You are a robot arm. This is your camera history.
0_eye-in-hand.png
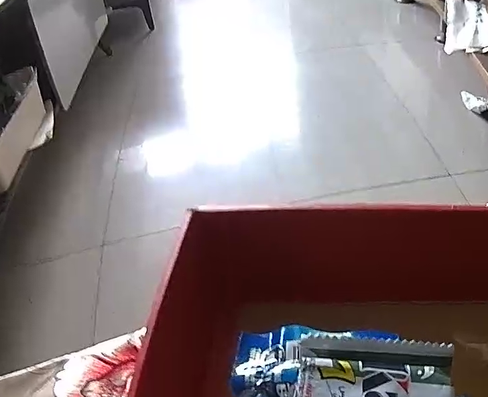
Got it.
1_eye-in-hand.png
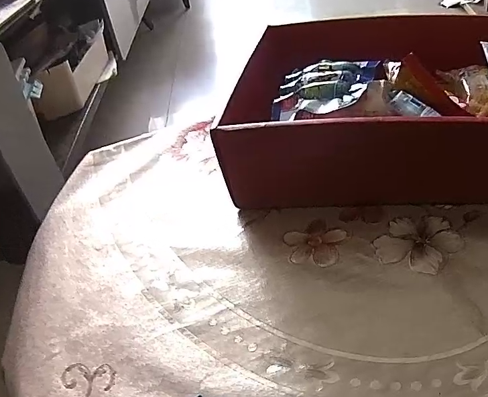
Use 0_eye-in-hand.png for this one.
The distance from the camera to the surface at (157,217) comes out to 79.9cm.
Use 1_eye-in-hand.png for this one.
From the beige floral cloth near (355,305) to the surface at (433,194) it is 9.2cm.
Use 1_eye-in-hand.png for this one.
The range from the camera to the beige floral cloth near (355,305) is 26.4cm.
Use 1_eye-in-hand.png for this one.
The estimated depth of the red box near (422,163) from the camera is 28.6cm.
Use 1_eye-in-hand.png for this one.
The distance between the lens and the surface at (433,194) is 29.9cm.
